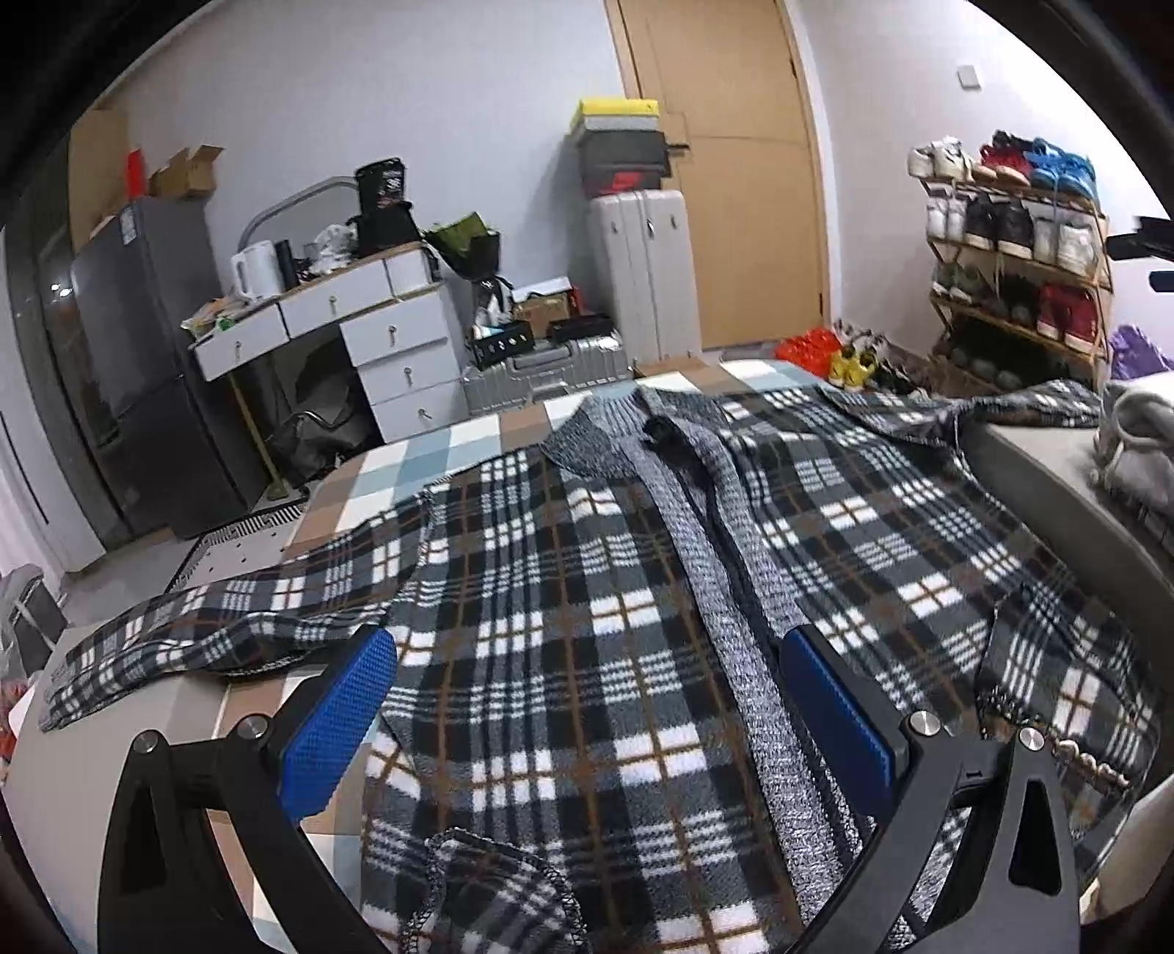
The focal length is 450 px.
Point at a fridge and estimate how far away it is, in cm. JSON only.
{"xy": [205, 465], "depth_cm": 123.0}
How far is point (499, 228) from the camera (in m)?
1.50
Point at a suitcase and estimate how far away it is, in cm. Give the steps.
Location: (556, 369)
Edges: (465, 394), (625, 352)
Size in the image = sqrt((625 - 465)**2 + (394 - 352)**2) = 165 px
True size ~ 44.6 cm
Depth = focal length * true size / size in the image = 450 * 44.6 / 165 = 121.6 cm
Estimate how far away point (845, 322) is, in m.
1.74
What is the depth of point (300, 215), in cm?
121.3
